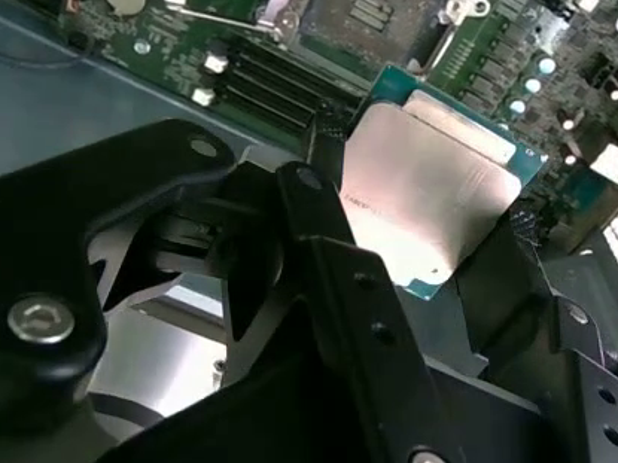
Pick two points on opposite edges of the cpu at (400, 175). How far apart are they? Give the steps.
Actual size ≈ 4.3 cm
Edge pixels: (347, 140), (488, 232)
Apparent size = √((488 − 347)² + (232 − 140)²) = 168 px
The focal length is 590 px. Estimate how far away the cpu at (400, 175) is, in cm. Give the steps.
Distance = focal length × actual size / apparent size = 590 × 4.3 / 168 = 15.1 cm
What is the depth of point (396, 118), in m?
0.13
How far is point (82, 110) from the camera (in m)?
0.29
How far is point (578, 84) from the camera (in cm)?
31.6
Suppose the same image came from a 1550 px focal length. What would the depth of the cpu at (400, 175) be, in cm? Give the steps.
Distance = focal length × actual size / apparent size = 1550 × 4.3 / 168 = 39.7 cm
